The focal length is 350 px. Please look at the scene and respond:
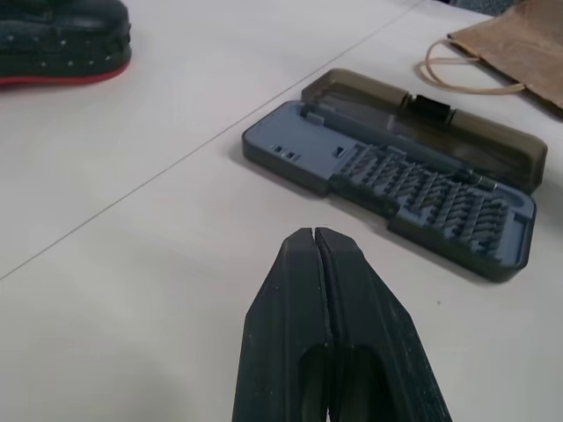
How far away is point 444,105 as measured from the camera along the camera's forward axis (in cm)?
30.3

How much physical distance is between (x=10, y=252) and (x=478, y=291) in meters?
0.252

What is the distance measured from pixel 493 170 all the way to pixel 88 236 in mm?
273

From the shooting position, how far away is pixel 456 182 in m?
0.232

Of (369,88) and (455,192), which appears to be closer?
(455,192)

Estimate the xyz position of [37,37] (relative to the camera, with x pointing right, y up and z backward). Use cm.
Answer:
(-18.1, 12.9, -25.3)

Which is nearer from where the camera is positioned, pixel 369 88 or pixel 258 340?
pixel 258 340

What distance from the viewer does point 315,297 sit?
0.216 ft

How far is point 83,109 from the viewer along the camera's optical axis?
0.910ft

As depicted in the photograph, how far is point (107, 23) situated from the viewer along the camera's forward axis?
0.284 meters

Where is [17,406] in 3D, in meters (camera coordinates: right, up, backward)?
(-0.104, -0.077, -0.135)

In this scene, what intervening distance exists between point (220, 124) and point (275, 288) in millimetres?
229

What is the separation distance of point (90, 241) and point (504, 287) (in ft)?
0.757

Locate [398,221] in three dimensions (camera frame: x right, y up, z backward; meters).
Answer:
(0.070, -0.006, -0.210)

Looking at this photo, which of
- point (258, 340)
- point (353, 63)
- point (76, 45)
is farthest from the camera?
point (353, 63)

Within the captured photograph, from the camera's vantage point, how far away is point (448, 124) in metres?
0.299

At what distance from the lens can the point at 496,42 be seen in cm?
41.2

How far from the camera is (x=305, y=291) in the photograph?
67mm

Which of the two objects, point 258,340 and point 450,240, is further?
point 450,240

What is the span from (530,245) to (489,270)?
0.109ft

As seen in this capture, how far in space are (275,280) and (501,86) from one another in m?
0.408

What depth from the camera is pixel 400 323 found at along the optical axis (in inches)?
2.50

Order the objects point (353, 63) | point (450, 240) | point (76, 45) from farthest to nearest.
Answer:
1. point (353, 63)
2. point (76, 45)
3. point (450, 240)
